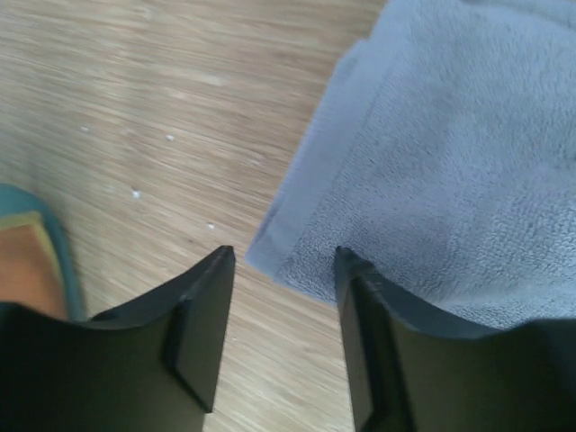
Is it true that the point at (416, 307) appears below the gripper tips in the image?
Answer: yes
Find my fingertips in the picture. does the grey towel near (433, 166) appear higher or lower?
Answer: higher
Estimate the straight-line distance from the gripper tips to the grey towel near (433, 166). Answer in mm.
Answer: 70
